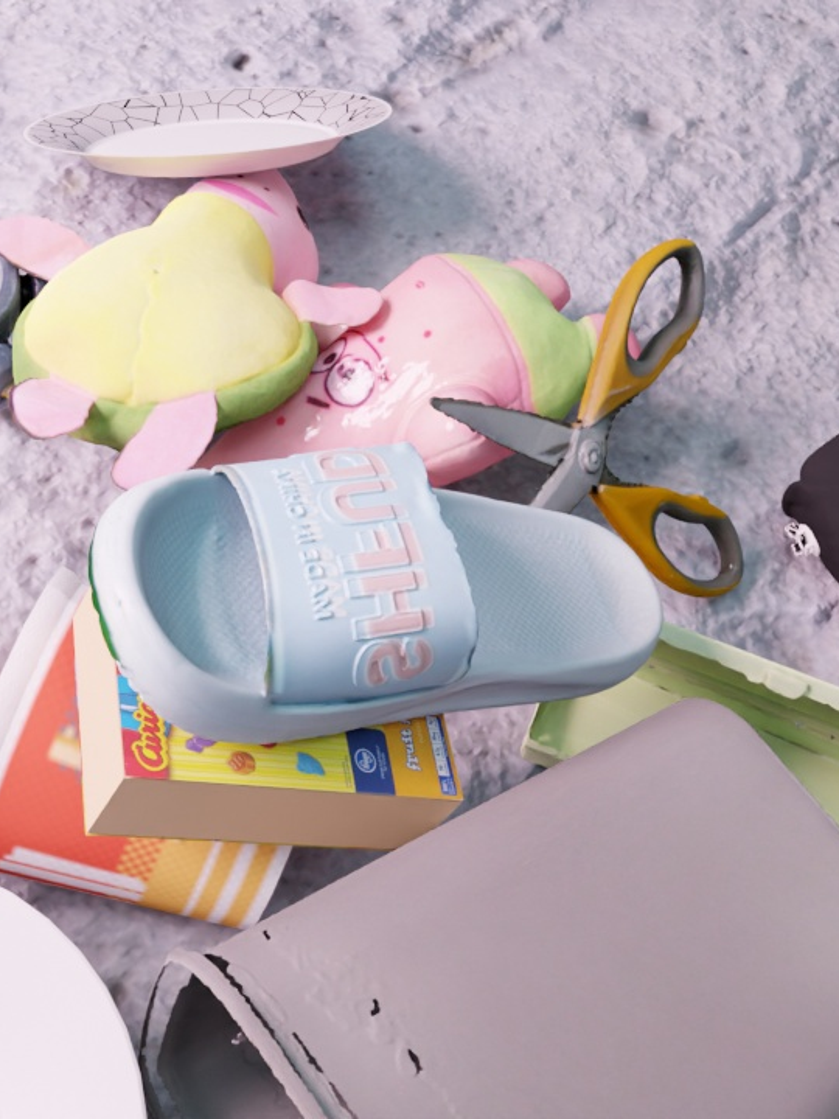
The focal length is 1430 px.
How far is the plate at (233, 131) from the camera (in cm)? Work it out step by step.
Edge pixels: (29, 138), (391, 115)
Physical size across the view ≈ 18.9 cm
Apparent size = √((391 - 29)² + (138 - 115)²) = 363 px
Distance = focal length · physical size / apparent size = 1430 · 18.9 / 363 = 74.5 cm
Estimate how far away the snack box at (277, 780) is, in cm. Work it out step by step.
Edge pixels: (78, 712), (447, 734)
Physical size across the view ≈ 13.4 cm
Apparent size = √((447 - 78)² + (734 - 712)²) = 370 px
Distance = focal length · physical size / apparent size = 1430 · 13.4 / 370 = 51.8 cm
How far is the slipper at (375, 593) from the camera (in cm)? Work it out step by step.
Edge pixels: (104, 636), (639, 560)
Physical size across the view ≈ 19.5 cm
Apparent size = √((639 - 104)² + (636 - 560)²) = 540 px
Distance = focal length · physical size / apparent size = 1430 · 19.5 / 540 = 51.6 cm
